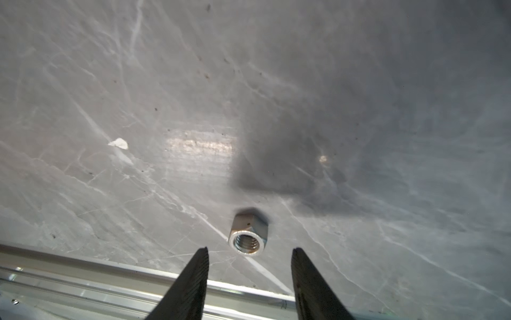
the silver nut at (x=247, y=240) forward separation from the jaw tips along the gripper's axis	19 millimeters.
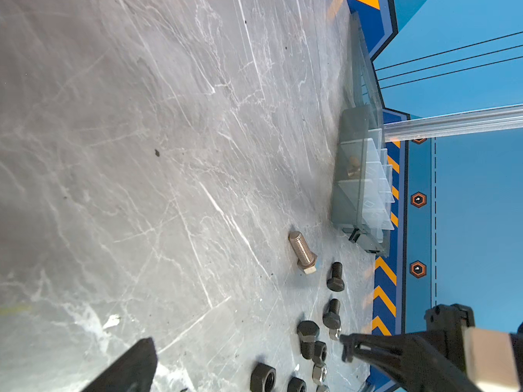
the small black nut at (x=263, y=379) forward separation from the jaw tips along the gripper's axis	80 millimeters.
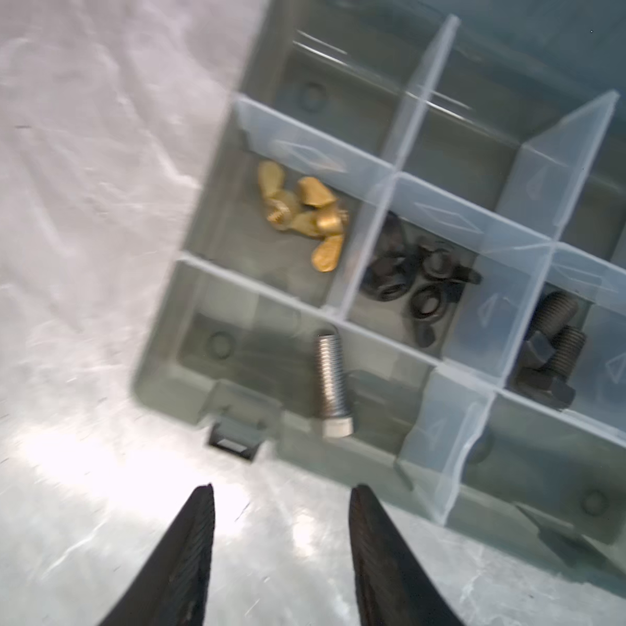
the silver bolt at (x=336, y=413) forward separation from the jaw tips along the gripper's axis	80 millimeters.
